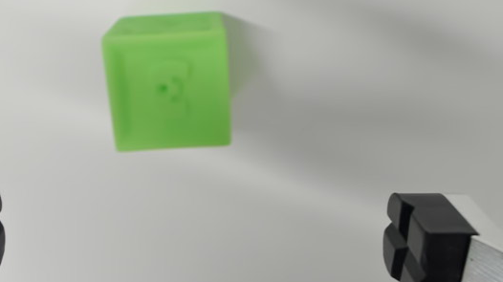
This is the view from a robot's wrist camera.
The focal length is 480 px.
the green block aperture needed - 5.1 cm.
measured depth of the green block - 20.6 cm.
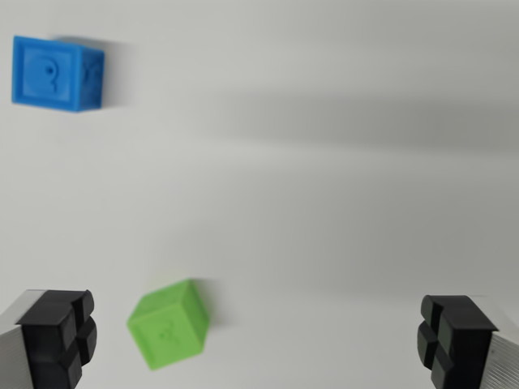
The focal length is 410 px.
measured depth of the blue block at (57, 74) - 32.7 cm.
